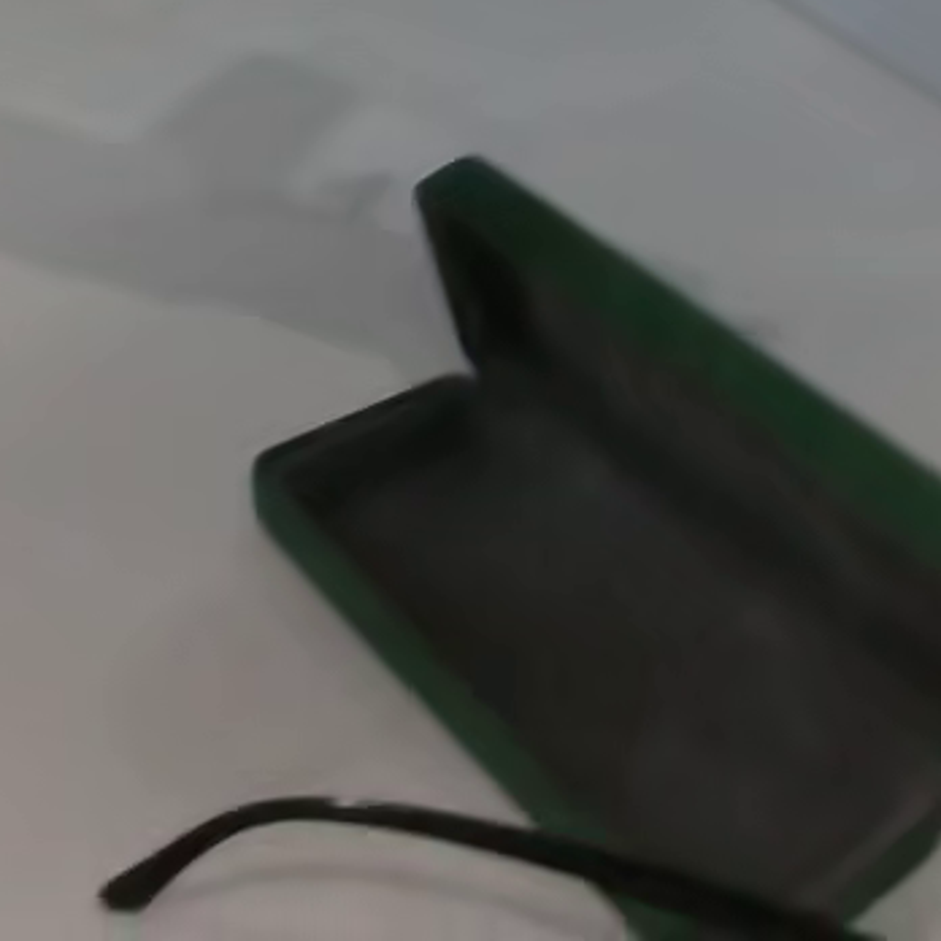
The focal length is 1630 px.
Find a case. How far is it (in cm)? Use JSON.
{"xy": [639, 588], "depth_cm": 33.5}
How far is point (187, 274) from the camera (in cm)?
42.1
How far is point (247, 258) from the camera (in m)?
0.429
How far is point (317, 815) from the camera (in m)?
0.295
